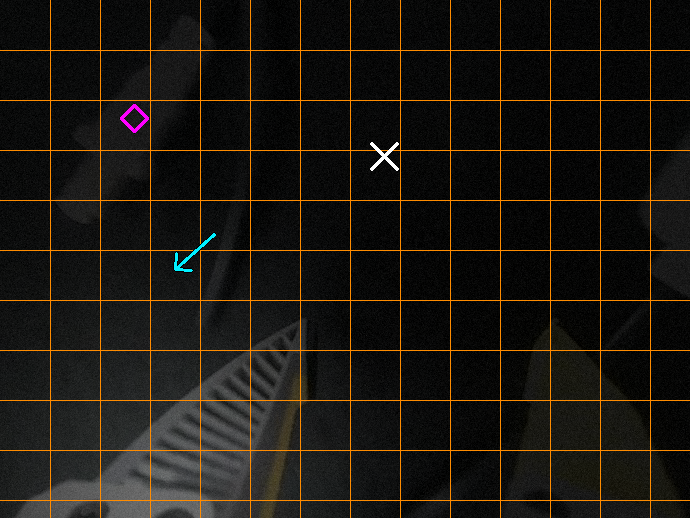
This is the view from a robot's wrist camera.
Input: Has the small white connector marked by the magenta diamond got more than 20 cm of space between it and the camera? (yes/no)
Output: No.
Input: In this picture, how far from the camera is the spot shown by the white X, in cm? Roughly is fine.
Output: 12 cm.
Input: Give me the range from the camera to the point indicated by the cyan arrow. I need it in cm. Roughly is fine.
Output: 14 cm.
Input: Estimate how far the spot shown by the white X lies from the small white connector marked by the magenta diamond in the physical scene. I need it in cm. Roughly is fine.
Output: 6 cm.
